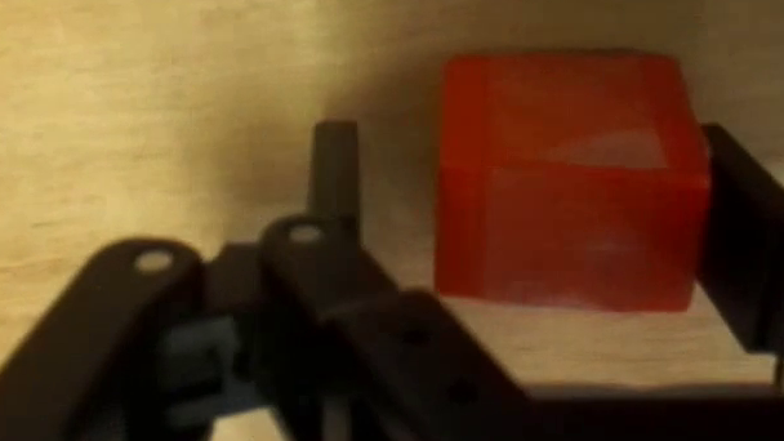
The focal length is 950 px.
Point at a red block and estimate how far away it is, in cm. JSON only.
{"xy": [571, 148], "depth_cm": 14.3}
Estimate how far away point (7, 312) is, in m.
0.196
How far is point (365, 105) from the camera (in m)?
0.172
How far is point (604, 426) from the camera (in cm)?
8.8
